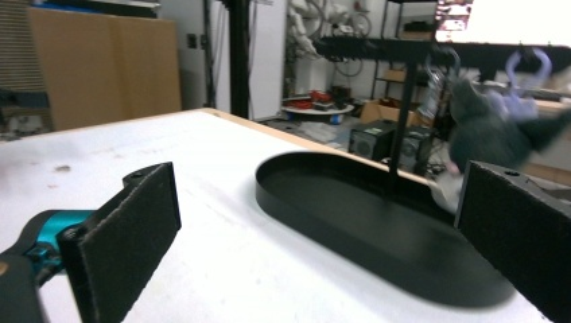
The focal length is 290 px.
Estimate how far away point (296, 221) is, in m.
0.305
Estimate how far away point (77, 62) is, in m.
1.623
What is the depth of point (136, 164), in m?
0.440
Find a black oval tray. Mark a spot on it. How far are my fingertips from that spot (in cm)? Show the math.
Where the fingertips would meet: at (309, 177), depth ≈ 11.2 cm
Black oval tray: at (391, 232), depth ≈ 31.8 cm
Forward = object depth − fingertip depth = 31.8 − 11.2 = 20.6 cm
Right of the fingertips ≈ 10.6 cm
Down from the fingertips ≈ 7.1 cm
Total distance = √(forward² + right² + down²) = √(20.6² + 10.6² + 7.1²) = 24.2 cm
